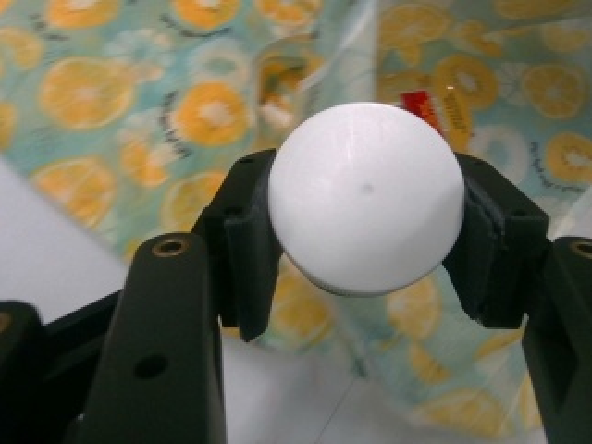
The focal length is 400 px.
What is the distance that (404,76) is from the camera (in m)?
0.253

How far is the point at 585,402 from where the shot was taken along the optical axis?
0.056 metres

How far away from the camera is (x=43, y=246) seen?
0.751ft

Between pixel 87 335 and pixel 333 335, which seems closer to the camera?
pixel 87 335

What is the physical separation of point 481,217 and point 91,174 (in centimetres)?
21.7

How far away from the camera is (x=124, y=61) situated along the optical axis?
0.878ft

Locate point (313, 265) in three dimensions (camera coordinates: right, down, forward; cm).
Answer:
(0.4, 1.0, 9.2)

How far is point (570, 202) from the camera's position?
243mm

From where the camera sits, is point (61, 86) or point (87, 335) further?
point (61, 86)

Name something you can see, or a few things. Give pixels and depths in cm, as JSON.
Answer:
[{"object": "bag", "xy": [123, 91], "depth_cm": 26.1}]

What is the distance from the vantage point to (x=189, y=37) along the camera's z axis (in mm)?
279

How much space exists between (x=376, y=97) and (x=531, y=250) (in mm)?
188

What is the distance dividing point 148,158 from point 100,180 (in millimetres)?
29

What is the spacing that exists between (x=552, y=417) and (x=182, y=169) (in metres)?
0.220

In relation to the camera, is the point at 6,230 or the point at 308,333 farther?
the point at 6,230

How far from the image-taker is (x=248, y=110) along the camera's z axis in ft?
0.863

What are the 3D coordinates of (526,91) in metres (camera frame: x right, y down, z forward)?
(0.169, -0.096, 0.278)

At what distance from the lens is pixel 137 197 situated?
9.22 inches
